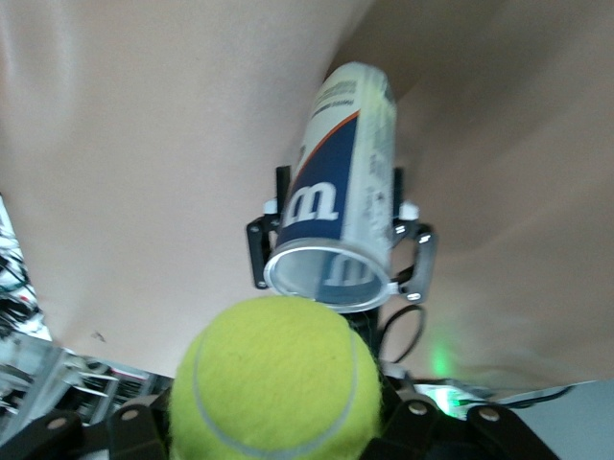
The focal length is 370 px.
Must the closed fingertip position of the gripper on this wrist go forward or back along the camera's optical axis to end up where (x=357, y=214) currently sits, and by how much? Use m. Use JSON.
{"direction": "forward", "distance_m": 0.057}

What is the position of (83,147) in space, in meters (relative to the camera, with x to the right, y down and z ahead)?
(-0.281, -0.105, 0.458)

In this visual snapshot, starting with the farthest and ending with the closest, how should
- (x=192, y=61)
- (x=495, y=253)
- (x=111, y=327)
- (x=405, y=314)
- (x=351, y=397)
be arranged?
(x=111, y=327) > (x=405, y=314) > (x=495, y=253) > (x=192, y=61) > (x=351, y=397)

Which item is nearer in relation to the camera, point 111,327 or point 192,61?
point 192,61

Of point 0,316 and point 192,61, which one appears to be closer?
point 192,61

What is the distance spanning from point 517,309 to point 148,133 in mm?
605

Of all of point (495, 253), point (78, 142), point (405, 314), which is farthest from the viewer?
point (405, 314)

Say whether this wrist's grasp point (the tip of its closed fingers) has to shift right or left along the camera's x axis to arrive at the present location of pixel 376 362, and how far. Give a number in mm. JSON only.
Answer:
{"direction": "right", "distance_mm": 37}

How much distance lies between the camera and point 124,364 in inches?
50.50

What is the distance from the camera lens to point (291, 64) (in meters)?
0.339

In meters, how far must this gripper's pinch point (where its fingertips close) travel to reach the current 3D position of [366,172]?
0.137

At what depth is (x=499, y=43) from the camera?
0.297 m

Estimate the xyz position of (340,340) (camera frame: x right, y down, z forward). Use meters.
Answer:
(0.010, 0.035, 0.119)

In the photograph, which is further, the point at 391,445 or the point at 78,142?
the point at 78,142

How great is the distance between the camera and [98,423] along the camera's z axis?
0.107 m

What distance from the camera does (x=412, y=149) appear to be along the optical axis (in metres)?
0.391

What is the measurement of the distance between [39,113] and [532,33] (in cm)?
50.5

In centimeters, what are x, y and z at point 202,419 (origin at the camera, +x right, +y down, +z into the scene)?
(-3.0, 5.3, 10.4)

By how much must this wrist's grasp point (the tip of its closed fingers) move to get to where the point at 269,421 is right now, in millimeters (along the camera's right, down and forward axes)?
(-1, -6, -60)

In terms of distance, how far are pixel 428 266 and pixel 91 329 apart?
105.7 centimetres

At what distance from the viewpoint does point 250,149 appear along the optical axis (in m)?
0.422

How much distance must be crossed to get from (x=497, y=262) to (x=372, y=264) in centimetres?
38.0

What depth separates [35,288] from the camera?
34.07 inches

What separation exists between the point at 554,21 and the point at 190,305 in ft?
2.439

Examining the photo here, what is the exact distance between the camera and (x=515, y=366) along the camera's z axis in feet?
2.592

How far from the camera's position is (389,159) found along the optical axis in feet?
0.896

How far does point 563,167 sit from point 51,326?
128.4cm
